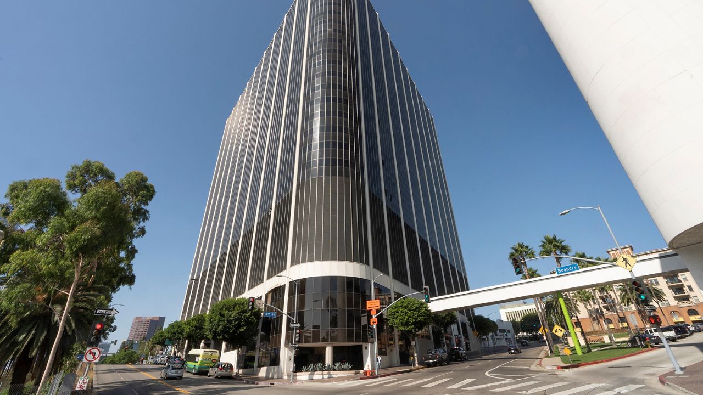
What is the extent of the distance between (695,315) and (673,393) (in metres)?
102

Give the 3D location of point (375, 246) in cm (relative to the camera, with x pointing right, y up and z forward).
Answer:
(363, -739, 4578)

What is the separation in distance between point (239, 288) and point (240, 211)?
21647 millimetres

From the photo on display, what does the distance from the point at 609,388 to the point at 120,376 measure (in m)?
50.4

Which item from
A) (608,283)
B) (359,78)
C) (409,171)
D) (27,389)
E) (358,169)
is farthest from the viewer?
(409,171)

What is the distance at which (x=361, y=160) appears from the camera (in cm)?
4991

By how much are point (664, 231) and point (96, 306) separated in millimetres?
41600

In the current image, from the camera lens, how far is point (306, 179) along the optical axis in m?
46.8

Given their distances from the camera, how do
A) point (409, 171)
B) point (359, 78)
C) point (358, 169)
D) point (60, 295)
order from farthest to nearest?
point (409, 171) → point (359, 78) → point (358, 169) → point (60, 295)

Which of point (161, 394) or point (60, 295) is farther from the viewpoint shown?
point (60, 295)

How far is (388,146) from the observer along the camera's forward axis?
6519 cm

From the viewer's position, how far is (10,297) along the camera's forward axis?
1798 cm

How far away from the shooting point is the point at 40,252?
18641 mm

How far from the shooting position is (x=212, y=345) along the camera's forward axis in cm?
6756

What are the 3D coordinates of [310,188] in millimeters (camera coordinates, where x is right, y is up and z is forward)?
(-6204, 1374, 45625)

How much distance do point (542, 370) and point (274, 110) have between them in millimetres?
65584

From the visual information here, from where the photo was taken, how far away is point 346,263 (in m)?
40.1

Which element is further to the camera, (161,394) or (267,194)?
(267,194)

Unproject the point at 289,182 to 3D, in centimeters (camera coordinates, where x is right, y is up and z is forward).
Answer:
(-1030, 252, 5019)

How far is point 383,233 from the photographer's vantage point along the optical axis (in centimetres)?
4969

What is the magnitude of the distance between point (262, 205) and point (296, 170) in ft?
52.7

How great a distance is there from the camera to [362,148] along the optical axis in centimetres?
5138

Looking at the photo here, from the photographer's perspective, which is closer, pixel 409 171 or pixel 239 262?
pixel 239 262
